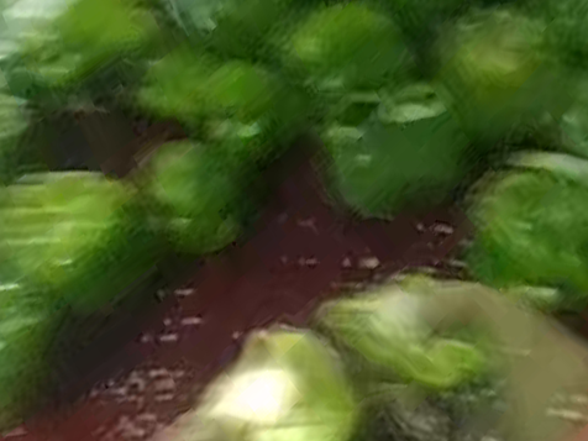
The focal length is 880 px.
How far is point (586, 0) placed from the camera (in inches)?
23.27

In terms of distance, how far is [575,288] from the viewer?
0.538m

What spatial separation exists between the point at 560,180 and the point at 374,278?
134 millimetres

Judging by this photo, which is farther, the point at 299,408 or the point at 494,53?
the point at 494,53

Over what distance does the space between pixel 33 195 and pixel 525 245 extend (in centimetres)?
30.5

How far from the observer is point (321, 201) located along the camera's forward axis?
591mm

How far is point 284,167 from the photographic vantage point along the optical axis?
24.15 inches

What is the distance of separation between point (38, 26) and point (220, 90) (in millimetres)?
134

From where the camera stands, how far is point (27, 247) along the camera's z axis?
0.530m

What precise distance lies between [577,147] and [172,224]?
0.290m

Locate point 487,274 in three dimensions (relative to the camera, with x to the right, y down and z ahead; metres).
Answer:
(0.126, 0.035, 0.574)

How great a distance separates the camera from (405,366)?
471mm

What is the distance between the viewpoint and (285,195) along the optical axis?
609 mm

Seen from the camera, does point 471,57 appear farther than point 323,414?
Yes

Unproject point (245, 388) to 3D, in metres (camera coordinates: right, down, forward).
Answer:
(-0.024, 0.083, 0.435)

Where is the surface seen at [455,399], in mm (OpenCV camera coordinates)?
(90, 100, 492)

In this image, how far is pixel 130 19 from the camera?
0.620 m

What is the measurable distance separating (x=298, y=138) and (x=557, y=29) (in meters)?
0.197

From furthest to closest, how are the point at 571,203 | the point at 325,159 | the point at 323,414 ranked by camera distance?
1. the point at 325,159
2. the point at 571,203
3. the point at 323,414

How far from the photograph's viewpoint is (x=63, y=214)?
545 millimetres

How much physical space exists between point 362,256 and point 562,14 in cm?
22.2

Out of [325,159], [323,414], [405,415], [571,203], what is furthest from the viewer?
[325,159]

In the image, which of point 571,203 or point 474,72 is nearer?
point 571,203
